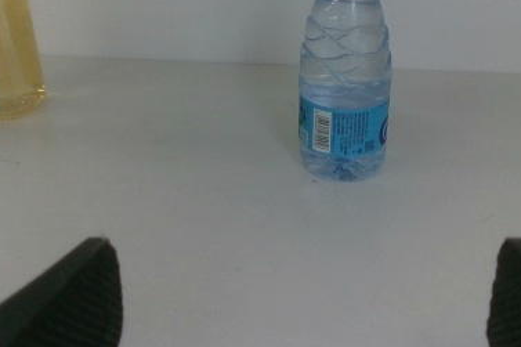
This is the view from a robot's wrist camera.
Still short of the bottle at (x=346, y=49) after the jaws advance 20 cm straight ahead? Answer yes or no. Yes.
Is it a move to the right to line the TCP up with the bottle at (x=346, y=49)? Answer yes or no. Yes.
